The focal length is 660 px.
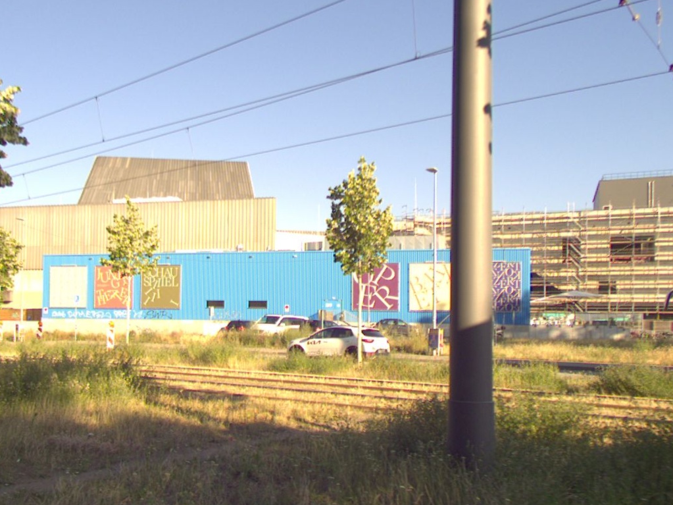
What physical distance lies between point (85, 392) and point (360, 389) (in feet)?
18.9

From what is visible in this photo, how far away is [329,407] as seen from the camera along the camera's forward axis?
1003cm

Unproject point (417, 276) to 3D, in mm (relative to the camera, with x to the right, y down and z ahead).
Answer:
(7299, 2211, 62105)

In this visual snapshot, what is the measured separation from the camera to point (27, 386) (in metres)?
9.70

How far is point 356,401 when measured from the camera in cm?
1127

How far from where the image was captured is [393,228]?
20247 mm

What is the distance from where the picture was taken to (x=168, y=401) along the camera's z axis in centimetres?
1035

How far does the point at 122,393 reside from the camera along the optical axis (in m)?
9.69

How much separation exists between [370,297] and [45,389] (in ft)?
175

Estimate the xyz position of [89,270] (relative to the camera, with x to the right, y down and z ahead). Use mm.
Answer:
(-25878, 1793, 66416)

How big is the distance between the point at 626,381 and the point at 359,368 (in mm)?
9597

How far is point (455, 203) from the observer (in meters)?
5.66

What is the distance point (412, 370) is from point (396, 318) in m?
45.2

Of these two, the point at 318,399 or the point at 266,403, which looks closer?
the point at 266,403

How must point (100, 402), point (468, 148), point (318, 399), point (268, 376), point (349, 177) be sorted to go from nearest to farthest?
point (468, 148) → point (100, 402) → point (318, 399) → point (268, 376) → point (349, 177)

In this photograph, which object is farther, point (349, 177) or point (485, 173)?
point (349, 177)

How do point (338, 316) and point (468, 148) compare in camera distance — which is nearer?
point (468, 148)

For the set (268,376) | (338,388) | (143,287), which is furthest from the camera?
(143,287)

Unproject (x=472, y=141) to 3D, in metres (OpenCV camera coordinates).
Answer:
(1.07, -0.85, 5.54)

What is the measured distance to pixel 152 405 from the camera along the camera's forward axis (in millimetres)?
10163

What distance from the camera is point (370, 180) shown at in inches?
769

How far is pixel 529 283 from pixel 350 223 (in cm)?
4468

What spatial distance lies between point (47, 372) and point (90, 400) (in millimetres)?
889
